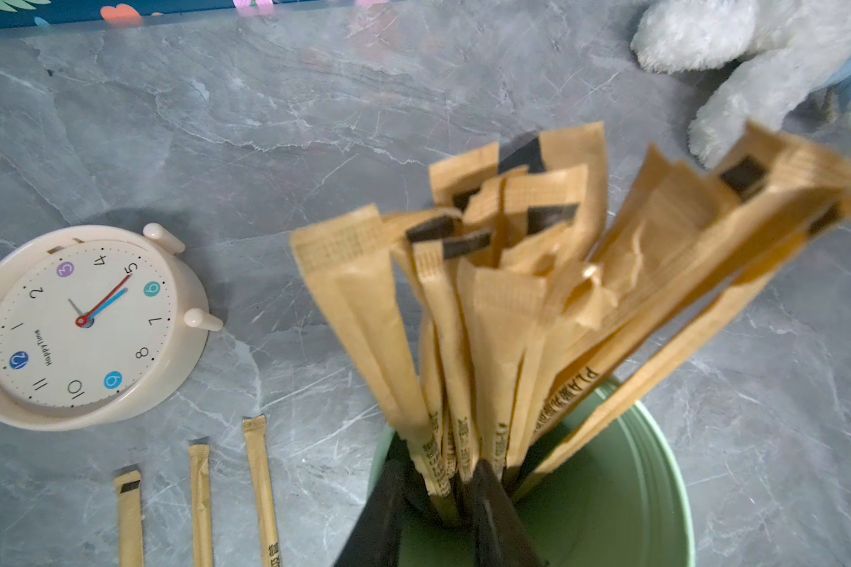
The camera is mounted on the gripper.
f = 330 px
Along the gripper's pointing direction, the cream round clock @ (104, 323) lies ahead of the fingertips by 4.8 in.
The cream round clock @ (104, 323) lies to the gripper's left.
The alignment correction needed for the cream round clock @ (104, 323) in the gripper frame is 8.9 in to the left and 1.1 in down.
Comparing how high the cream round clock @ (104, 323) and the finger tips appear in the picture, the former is higher.
